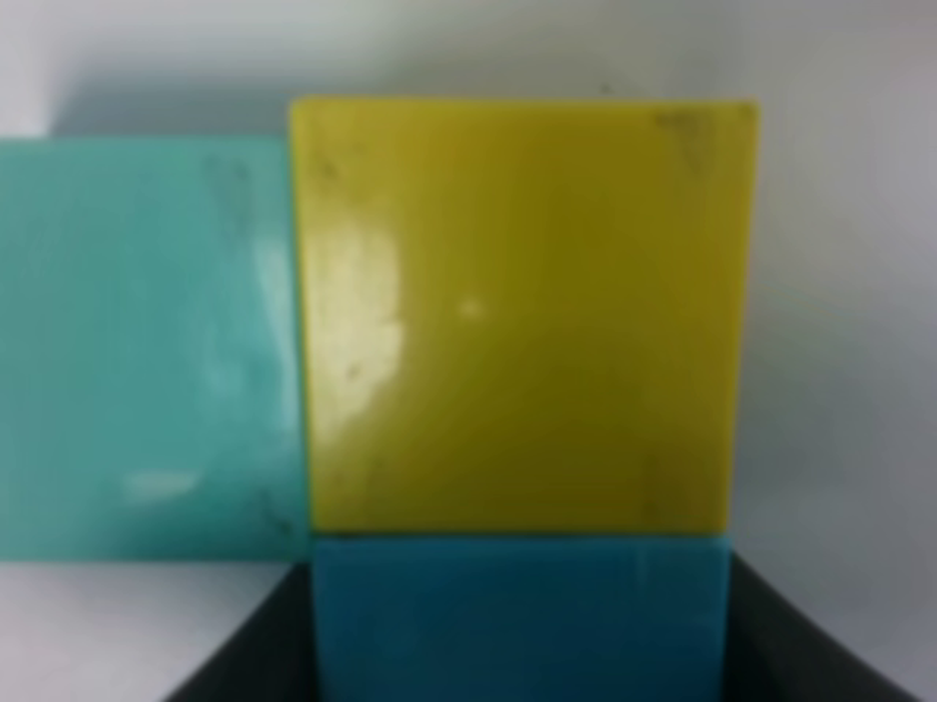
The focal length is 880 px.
the yellow block at x=520, y=313 est. width ... 3.9 cm.
camera depth of the yellow block at x=520, y=313 ... 7.9 cm.
measured depth of the sky-blue block at x=520, y=616 ... 8.6 cm.
